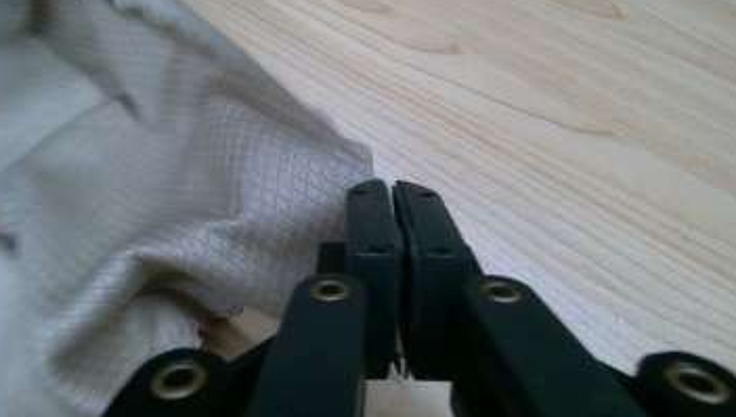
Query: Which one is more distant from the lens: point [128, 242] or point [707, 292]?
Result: point [707, 292]
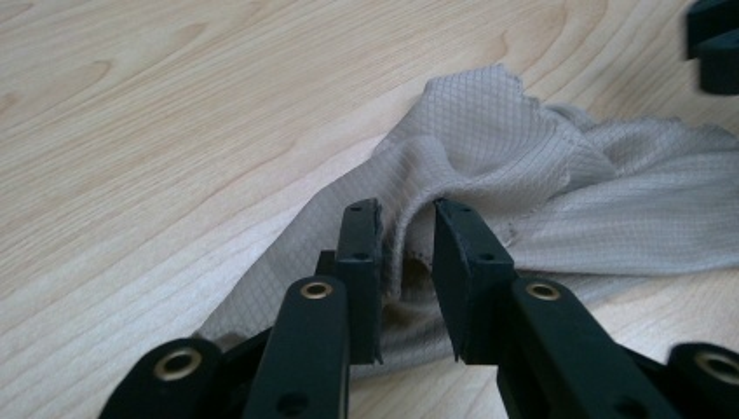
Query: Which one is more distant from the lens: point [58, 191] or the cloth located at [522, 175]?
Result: point [58, 191]
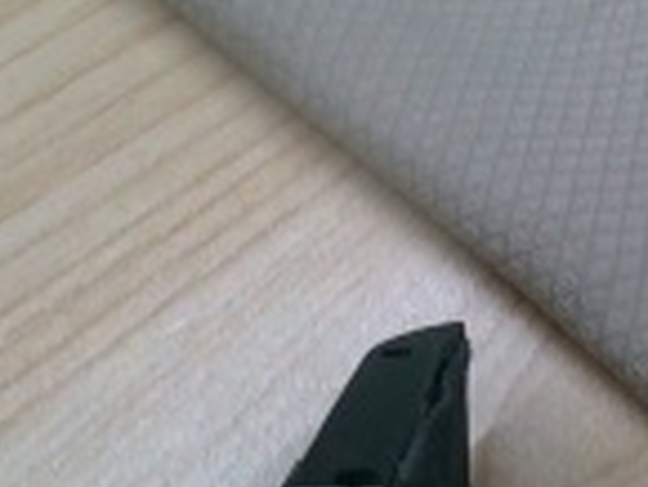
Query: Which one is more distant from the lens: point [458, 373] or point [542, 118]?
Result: point [542, 118]
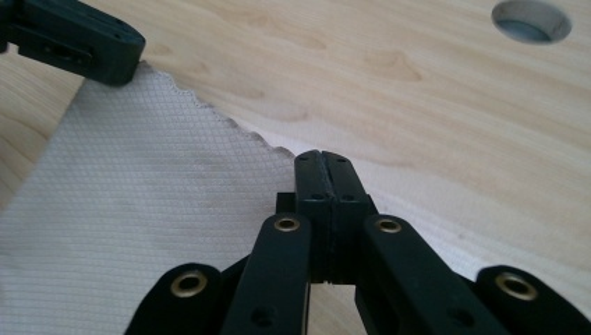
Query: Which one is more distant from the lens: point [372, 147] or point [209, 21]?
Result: point [209, 21]
